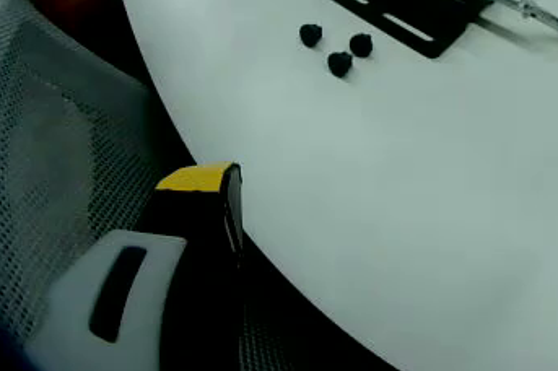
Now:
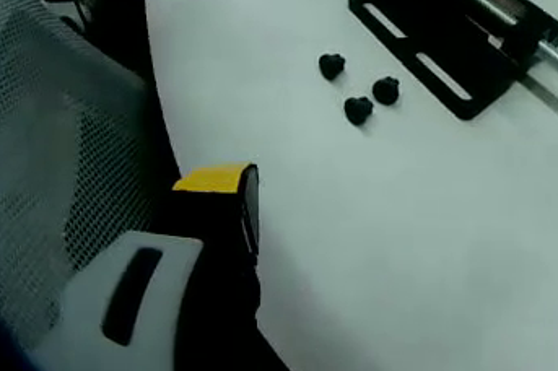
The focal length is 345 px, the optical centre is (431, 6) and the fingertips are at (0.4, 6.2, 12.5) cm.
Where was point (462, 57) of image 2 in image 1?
[421, 9]
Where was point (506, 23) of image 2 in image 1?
out of view
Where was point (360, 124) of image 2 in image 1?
[343, 76]
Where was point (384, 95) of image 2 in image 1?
[360, 49]
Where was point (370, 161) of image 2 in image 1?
[356, 103]
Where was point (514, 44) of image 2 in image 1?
out of view
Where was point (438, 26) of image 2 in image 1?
out of view
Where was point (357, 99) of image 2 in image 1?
[339, 54]
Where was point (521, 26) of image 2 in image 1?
out of view
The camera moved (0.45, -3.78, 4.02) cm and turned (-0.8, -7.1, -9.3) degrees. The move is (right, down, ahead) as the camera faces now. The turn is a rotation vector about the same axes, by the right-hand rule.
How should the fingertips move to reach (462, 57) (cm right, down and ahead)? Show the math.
Match in image 1: (421, 9)
Lens distortion: small
With the camera's turn undone = (421, 9) rotated by (0.8, 7.1, 9.3) degrees = (464, 6)
Parallax in y = 6 - 57 = -51 px
Pixels from centre = 6 - 6 = 0 px
Depth = (focal length · move down - pixels from centre · move ahead) / parallax = (345 · (-3.78) - 0 · 4.02) / (-51) = (-1304.1 - 0) / (-51) = -1304.1 / (-51) = 25.6 cm
Right of the camera = (x - centre x) · depth / focal length = (462 - 431) · 25.6 / 345 = 2.3 cm
Down from the camera = (y - centre y) · depth / focal length = (57 - 6) · 25.6 / 345 = 3.8 cm
From the fingertips = (right, down, depth) - fingertips = (2.3, 3.8, 25.6) - (0.4, 6.2, 12.5) = (1.9, -2.4, 13.1) cm
Between the fingers? no
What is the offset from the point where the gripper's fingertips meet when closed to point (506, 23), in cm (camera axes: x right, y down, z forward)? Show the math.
Match in image 1: out of view, so can't triangulate
Depth ≈ 25.0 cm
Right of the camera = (x - centre x) · depth / focal length = (506 - 431) · 25.0 / 345 = 5.4 cm
Down from the camera = (y - centre y) · depth / focal length = (23 - 6) · 25.0 / 345 = 1.2 cm
From the fingertips = (right, down, depth) - fingertips = (5.4, 1.2, 25.0) - (0.4, 6.2, 12.5) = (5.0, -5.0, 12.5) cm
Between the fingers? no
